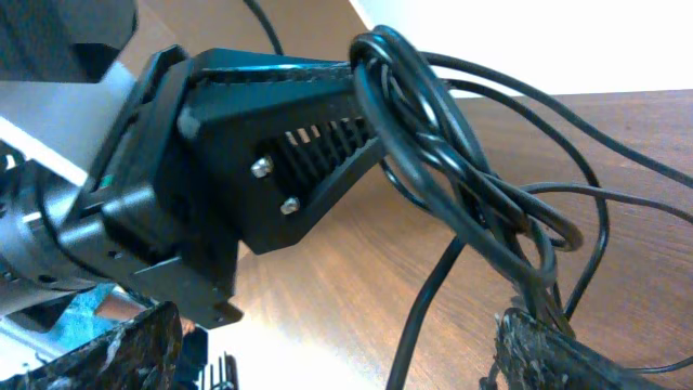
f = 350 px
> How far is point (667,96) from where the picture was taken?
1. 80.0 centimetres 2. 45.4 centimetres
2. 45.4 centimetres
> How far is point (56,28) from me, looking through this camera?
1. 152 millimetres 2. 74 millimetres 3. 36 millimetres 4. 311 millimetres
2. 74 millimetres
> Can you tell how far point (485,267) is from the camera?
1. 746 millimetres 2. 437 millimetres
2. 437 millimetres
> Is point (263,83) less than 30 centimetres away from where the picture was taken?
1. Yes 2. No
1. Yes
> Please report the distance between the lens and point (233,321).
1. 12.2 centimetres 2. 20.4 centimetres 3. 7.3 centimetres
1. 12.2 centimetres
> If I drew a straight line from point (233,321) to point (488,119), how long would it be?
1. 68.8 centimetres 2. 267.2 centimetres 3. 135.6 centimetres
1. 68.8 centimetres
